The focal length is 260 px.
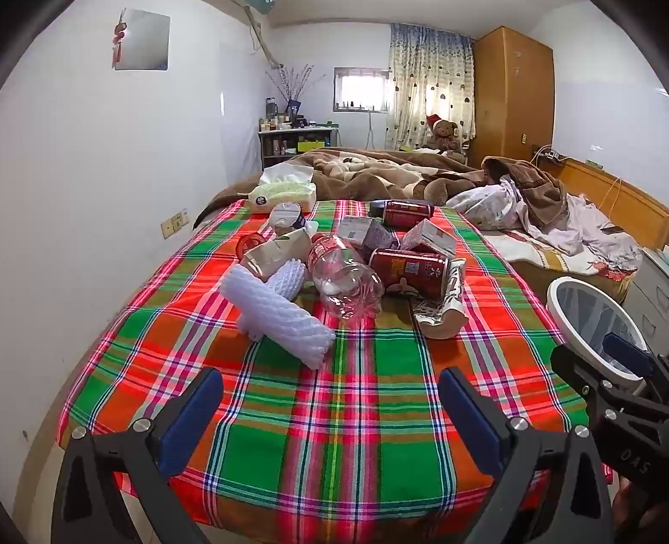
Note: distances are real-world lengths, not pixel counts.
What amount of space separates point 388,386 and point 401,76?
2842mm

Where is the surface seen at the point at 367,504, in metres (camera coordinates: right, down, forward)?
(0.021, 0.142, 0.113)

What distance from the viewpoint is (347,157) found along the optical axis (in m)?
1.583

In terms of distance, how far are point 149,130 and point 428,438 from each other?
4.940 feet

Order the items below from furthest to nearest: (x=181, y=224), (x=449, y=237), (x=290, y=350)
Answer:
(x=181, y=224) > (x=449, y=237) > (x=290, y=350)

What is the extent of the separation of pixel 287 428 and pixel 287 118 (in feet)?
8.995

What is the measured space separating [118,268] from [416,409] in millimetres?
1243

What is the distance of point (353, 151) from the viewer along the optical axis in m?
1.686

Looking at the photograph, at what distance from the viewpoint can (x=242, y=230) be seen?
1.541 feet

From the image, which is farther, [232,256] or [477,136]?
[477,136]

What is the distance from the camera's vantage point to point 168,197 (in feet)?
3.843

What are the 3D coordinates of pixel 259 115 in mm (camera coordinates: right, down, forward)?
(-704, -1515, 2112)

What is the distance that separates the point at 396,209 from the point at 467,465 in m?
0.411

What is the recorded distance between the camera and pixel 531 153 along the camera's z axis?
5.210ft

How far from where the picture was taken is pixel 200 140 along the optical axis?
136.1 cm

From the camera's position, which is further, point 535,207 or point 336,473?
point 535,207

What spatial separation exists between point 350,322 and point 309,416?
0.112 m

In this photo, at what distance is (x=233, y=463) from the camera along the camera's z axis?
0.132 m

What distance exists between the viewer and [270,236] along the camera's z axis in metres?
0.443

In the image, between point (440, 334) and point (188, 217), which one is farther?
point (188, 217)

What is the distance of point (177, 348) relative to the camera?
0.220 metres

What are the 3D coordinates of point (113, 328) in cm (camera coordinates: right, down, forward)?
(-26.9, 6.2, 22.9)

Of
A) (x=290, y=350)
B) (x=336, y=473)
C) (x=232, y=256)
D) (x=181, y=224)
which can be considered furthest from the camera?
(x=181, y=224)
